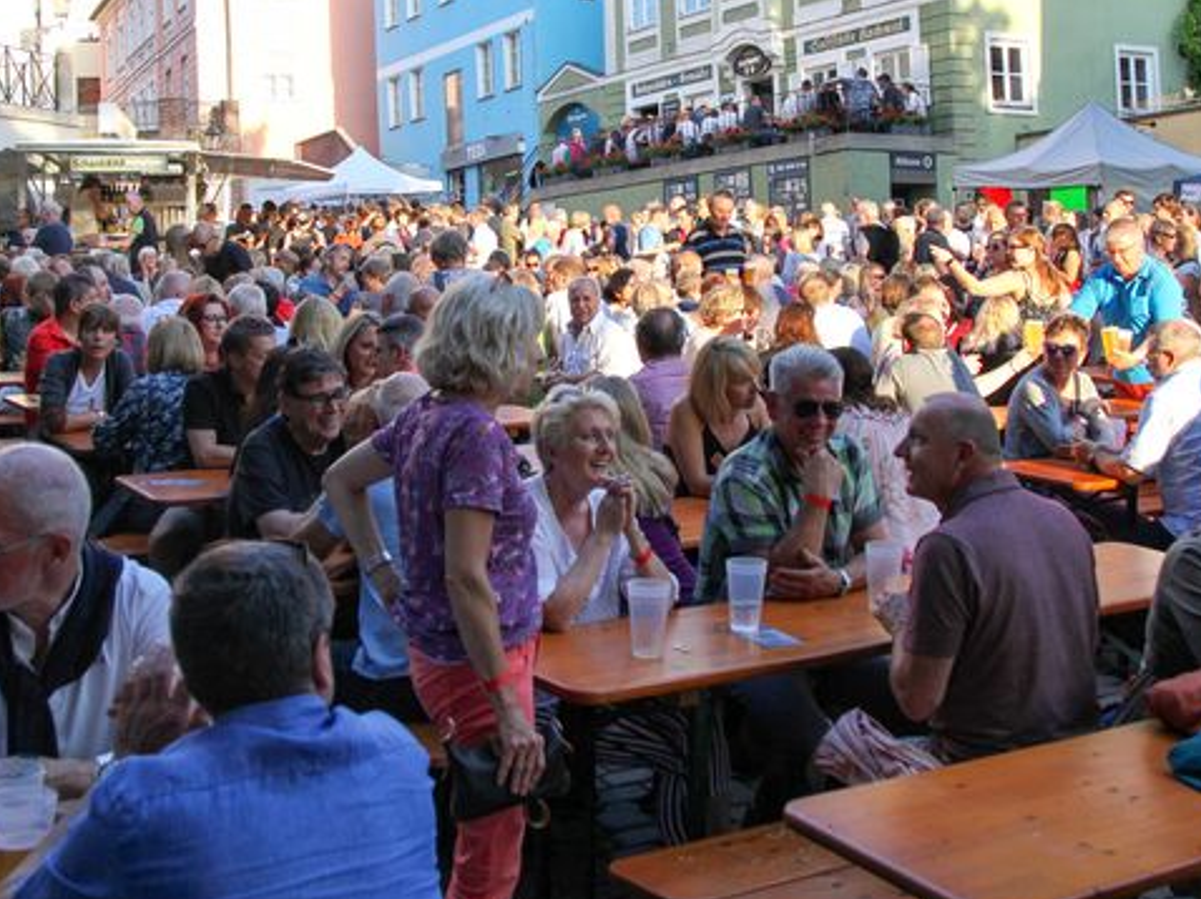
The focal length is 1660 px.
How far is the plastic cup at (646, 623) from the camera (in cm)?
433.2
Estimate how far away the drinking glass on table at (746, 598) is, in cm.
457.8
